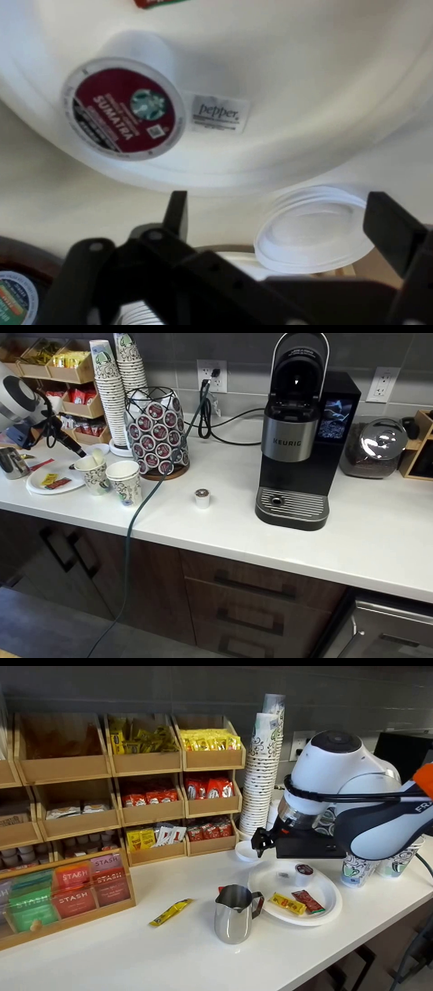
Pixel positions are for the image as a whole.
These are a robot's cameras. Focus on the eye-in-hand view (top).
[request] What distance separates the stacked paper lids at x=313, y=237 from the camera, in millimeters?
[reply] 277 mm
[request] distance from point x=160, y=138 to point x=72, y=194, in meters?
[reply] 0.123 m
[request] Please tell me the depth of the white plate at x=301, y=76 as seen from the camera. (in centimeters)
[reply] 17.5 cm
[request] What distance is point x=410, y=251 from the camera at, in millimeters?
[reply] 125 mm
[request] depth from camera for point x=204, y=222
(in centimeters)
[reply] 26.2 cm
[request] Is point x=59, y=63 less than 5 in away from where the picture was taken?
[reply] no
